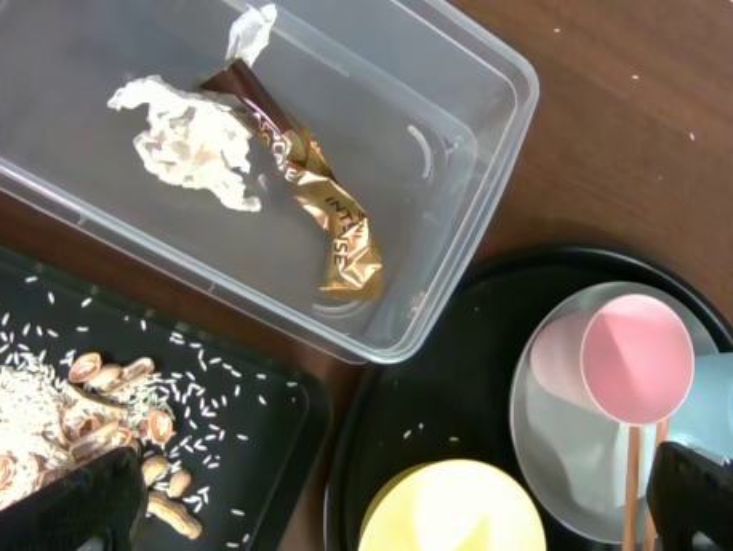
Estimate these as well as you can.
Q1. If the camera were level and pointing due north, would the pink cup be toward the west or east?
A: west
B: east
A1. B

Q2. Suppose you stand behind the camera facing the same way. Which shoulder, left or right, is the pink cup closer to?
A: right
B: left
A2. A

